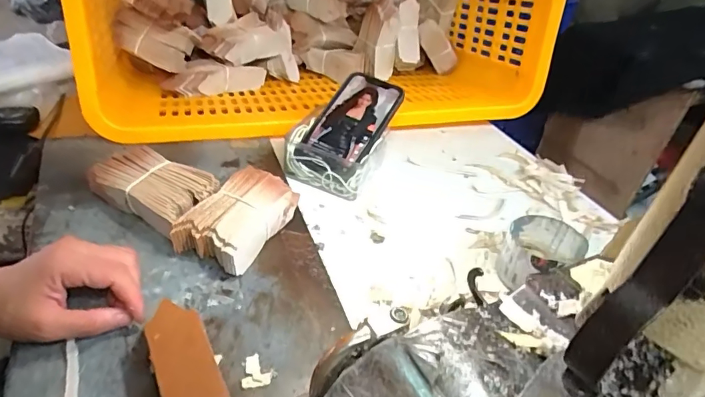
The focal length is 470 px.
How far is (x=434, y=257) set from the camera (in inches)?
19.02

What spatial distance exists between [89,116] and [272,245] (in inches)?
10.43

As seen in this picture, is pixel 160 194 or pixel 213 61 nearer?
pixel 160 194

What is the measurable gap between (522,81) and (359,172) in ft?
1.213

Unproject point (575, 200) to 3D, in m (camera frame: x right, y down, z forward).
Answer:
(0.273, 0.002, 0.587)

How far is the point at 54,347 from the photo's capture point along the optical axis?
35.3 cm

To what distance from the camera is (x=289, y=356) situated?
1.241ft

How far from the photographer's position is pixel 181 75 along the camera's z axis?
0.661 metres

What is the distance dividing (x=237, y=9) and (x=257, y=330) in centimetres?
57.3

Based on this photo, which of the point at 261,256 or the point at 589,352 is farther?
the point at 261,256

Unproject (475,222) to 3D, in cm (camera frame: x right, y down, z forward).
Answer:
(13.8, 2.7, 53.8)

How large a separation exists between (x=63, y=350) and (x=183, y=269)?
11.0cm

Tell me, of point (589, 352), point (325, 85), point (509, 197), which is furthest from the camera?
point (325, 85)

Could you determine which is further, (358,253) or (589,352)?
(358,253)

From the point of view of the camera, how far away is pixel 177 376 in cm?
31.7

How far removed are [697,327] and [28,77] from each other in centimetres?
89.6

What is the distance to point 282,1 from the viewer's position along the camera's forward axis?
2.668 feet

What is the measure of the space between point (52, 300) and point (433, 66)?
0.715 metres

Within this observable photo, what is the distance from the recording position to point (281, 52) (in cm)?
74.7

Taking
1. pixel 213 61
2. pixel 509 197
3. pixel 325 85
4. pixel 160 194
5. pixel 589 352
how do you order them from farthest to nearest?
pixel 325 85 → pixel 213 61 → pixel 509 197 → pixel 160 194 → pixel 589 352

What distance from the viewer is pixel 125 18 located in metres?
0.642

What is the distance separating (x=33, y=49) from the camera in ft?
2.764

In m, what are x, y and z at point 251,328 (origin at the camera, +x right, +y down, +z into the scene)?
(-0.083, 0.107, 0.390)
